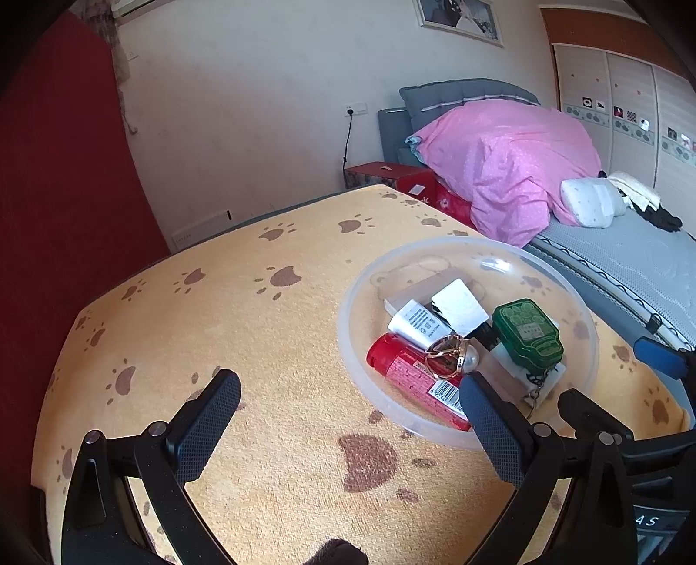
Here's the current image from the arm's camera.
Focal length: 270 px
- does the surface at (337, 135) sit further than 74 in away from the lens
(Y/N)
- N
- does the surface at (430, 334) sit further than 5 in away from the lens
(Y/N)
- Y
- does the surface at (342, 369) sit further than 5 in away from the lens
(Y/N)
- Y
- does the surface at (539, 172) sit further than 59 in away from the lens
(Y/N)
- N
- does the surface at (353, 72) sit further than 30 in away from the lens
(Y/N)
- Y
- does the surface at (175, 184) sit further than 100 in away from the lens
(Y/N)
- N
